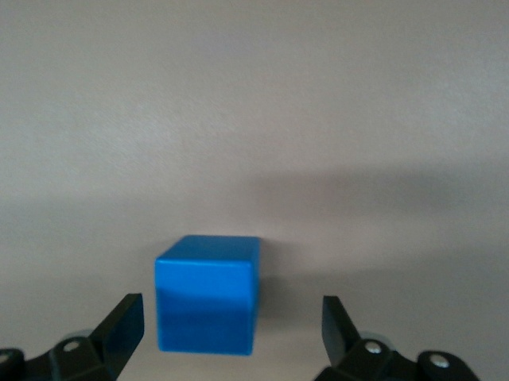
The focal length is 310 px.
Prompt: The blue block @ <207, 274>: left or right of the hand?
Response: left

